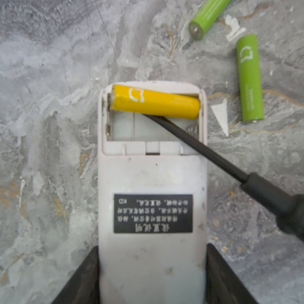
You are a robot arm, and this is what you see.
So which is further, the held remote control seen at (152,170) or the surface at (253,18)? Answer: The surface at (253,18)
Depth of the surface at (111,26) from the viewer in centimetres? Round it. Answer: 10 centimetres
Find the distance between the surface at (208,271) and the camera. Give it in centimetres. Round it. Answer: 8 centimetres
In this picture, how far from the camera is the surface at (249,137) in centimetres? Round it. Answer: 10 centimetres
Between the held remote control seen at (152,170) and the surface at (111,26), what's the distance in centimetres? Round it. Answer: 8 centimetres
Please report the distance between the lens and the surface at (66,101). Give it in centimetres. Round it. Answer: 10 centimetres
Please report the distance between the lens and the surface at (113,210). Give it in centimetres. Round it. Answer: 8 centimetres
What distance separates the surface at (89,257) from the camera in centimetres? Round it. Answer: 8 centimetres
